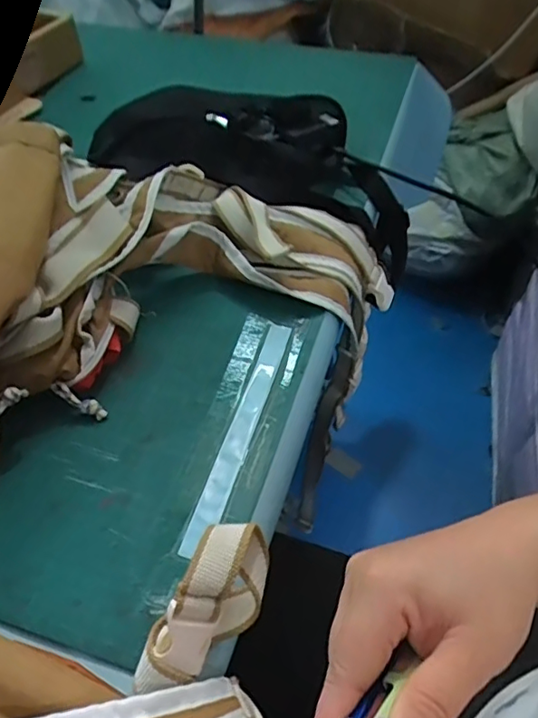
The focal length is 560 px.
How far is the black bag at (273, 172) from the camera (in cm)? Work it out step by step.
Edge pixels: (98, 125), (407, 254)
Actual size ~ 36.5 cm
Size in the image = sqrt((407 - 98)**2 + (254 - 125)**2) = 335 px
Distance from the camera = focal length * actual size / size in the image = 560 * 36.5 / 335 = 61.0 cm
